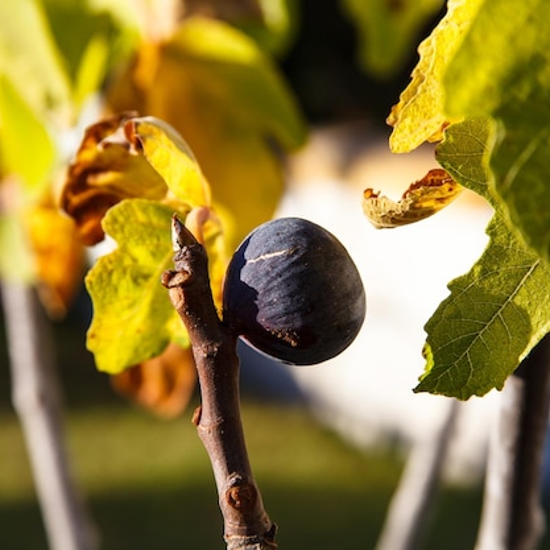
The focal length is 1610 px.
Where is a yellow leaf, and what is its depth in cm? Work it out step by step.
Position in the image: (219, 114)
Edges: (172, 37), (277, 201)
Span in pixels = √((277 − 172)² + (201 − 37)²) = 195 px
Real span ≈ 8.9 cm
Distance from the camera = focal length × real span ÷ span in pixels = 1610 × 8.9 ÷ 195 = 73.5 cm
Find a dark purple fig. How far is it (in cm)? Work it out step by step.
Position in the image: (294, 292)
Edges: (249, 234), (339, 352)
Span in pixels = √((339 − 249)² + (352 − 234)²) = 148 px
Real span ≈ 4.2 cm
Distance from the camera = focal length × real span ÷ span in pixels = 1610 × 4.2 ÷ 148 = 45.7 cm
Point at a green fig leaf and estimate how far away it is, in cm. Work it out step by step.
Position in the image: (489, 290)
Edges: (484, 119), (489, 388)
Span in pixels = √((489 − 484)² + (388 − 119)²) = 269 px
Real span ≈ 7.2 cm
Distance from the camera = focal length × real span ÷ span in pixels = 1610 × 7.2 ÷ 269 = 43.1 cm
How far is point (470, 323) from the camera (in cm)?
43.3
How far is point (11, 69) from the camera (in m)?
0.716
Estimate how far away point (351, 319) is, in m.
0.456
